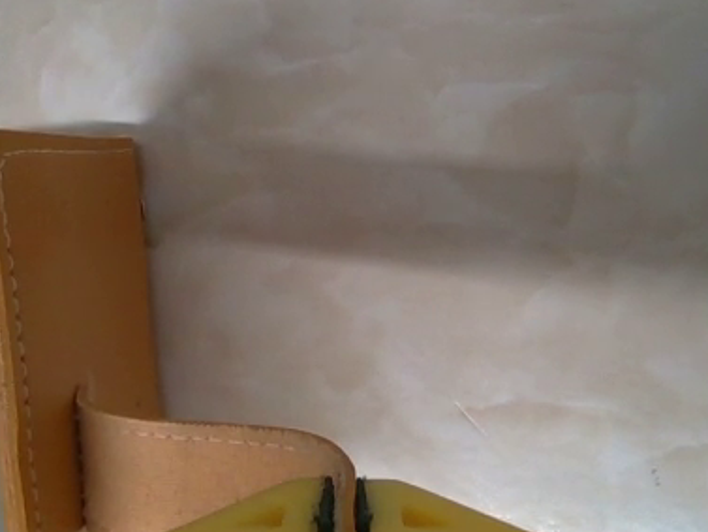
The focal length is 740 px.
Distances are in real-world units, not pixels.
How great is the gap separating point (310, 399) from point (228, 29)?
84 mm

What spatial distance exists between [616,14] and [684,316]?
0.191 feet

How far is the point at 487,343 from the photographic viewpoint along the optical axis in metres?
0.15

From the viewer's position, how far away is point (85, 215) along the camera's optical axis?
148mm

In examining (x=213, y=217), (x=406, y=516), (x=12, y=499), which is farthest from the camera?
(x=213, y=217)

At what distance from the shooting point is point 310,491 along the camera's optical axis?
8.6 centimetres

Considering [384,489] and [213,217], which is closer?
[384,489]

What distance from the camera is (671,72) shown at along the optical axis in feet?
0.44

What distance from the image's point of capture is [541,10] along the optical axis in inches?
5.51

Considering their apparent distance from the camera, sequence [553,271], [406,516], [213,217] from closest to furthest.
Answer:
[406,516] → [553,271] → [213,217]

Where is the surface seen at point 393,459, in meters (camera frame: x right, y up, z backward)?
(0.008, -0.042, -0.163)

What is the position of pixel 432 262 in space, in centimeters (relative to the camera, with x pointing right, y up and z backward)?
(1.6, 0.1, -15.4)

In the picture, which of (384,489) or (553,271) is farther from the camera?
(553,271)

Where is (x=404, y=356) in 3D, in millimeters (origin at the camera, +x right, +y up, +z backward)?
(11, -19, -159)

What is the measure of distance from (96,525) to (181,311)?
0.177 ft

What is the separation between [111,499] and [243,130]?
8.0 centimetres

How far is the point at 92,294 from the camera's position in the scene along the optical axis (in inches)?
5.88

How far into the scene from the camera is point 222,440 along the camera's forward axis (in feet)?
0.36

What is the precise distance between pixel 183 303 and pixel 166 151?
0.117ft

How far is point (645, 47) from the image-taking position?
0.14 metres

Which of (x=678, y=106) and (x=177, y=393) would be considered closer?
(x=678, y=106)

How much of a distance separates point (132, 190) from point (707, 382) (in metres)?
0.13

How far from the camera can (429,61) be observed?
14.8 centimetres
